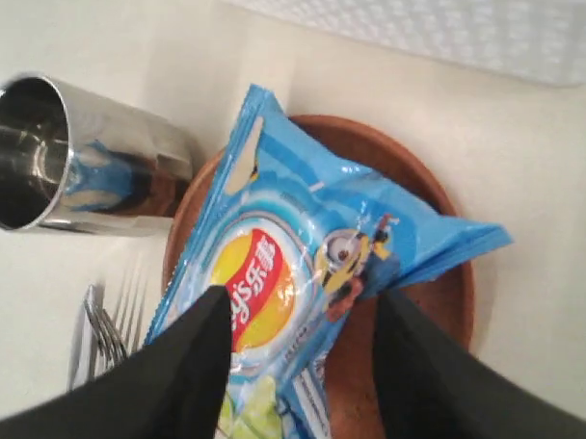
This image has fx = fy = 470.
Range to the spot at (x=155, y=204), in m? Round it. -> 0.23 m.
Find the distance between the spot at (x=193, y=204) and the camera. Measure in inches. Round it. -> 9 in.
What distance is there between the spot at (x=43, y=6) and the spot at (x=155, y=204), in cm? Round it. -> 20 cm.
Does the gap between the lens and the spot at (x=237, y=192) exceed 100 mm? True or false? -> True.
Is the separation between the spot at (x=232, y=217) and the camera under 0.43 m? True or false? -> True.
